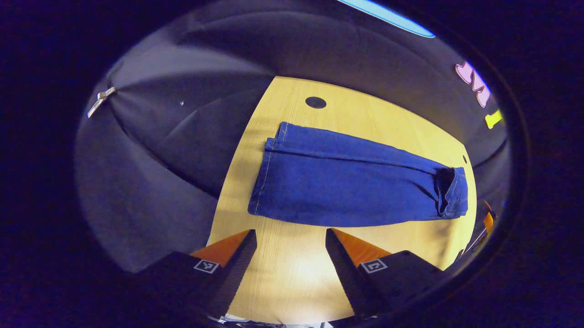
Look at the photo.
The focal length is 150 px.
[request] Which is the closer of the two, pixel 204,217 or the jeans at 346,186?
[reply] jeans at 346,186
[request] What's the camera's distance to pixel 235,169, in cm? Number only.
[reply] 24.3
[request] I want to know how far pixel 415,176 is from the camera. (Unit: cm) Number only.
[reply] 25.7
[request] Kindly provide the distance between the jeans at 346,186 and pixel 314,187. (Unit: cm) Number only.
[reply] 6.0
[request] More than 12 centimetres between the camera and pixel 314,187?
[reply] Yes.
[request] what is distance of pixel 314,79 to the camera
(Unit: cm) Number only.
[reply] 36.8
